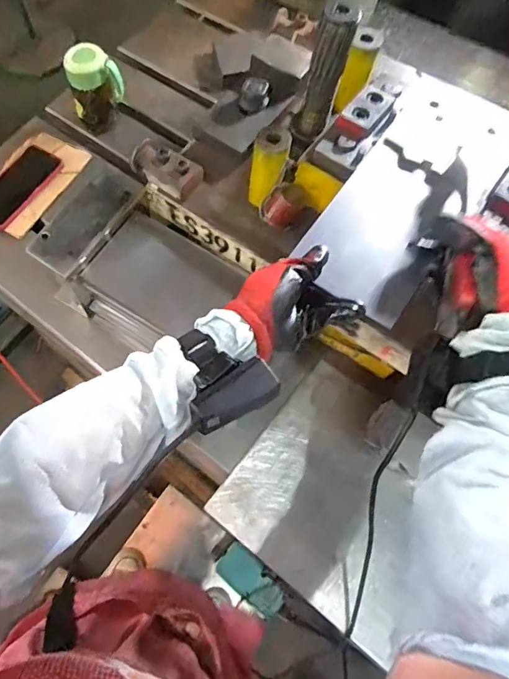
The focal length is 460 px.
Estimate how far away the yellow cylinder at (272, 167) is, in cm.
53.9
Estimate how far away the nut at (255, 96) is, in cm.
61.0
